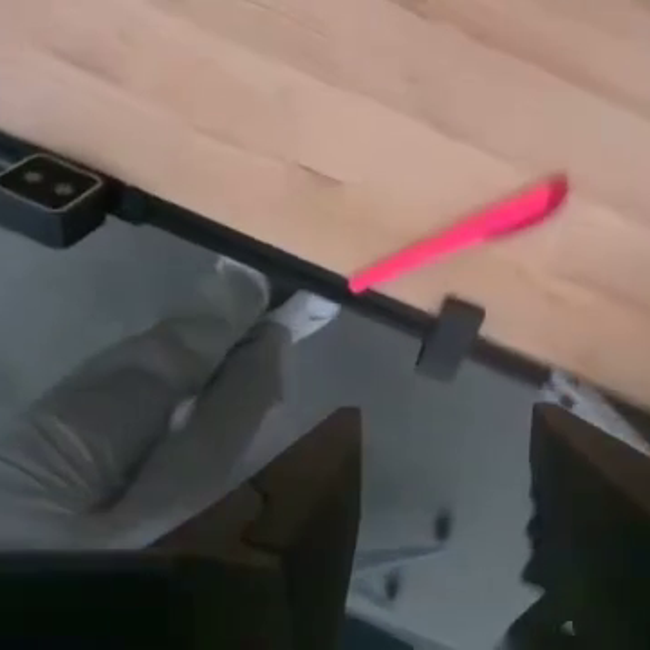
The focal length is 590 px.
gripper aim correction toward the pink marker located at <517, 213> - 5.5 cm to the right, then 0.3 cm up
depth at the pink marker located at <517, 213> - 31.4 cm
